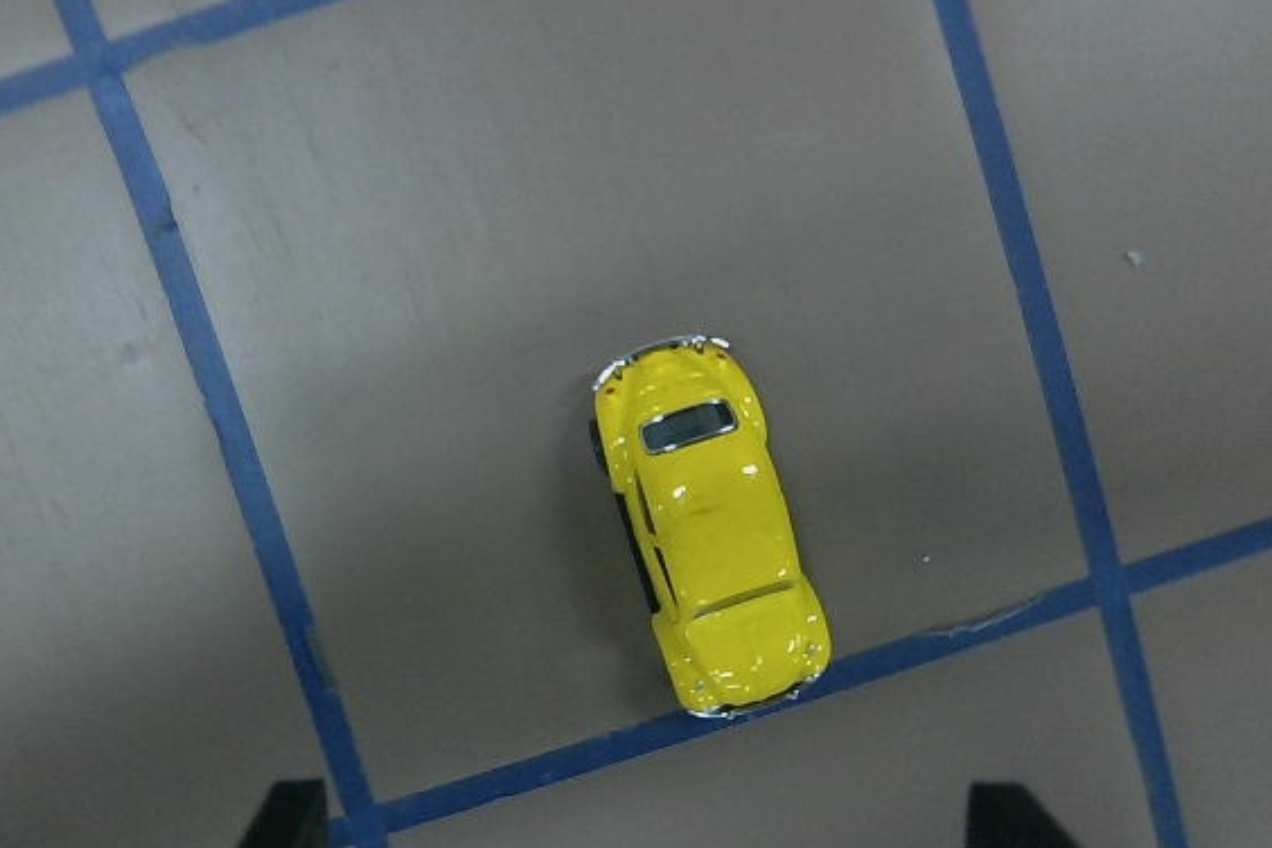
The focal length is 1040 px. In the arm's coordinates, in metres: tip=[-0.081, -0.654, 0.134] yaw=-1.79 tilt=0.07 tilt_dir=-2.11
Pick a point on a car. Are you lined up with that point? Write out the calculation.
Car: pixel (677, 427)
Where the gripper would land: (568, 572)
Gap right in the image ≈ 0.028 m
Gap up in the image ≈ 0.043 m
Image right, in the arm's axes = (cos(yaw), sin(yaw)) = (cos(-1.79), sin(-1.79)) = (-0.217, -0.976)
Image up, in the arm's axes = (-sin(yaw), cos(yaw)) = (0.976, -0.217)
Move = gap right · image right + gap up · image up = 0.028 · (-0.217, -0.976) + 0.043 · (0.976, -0.217) = (0.036, -0.037) m
New position = tip + move = (-0.081, -0.654) + (0.036, -0.037) = (-0.045, -0.691) m
Distance to move = √(0.036² + (-0.037)²) = 0.052 m
Lined up (within 0.02 m)? 0.052 ≥ 0.02, so no
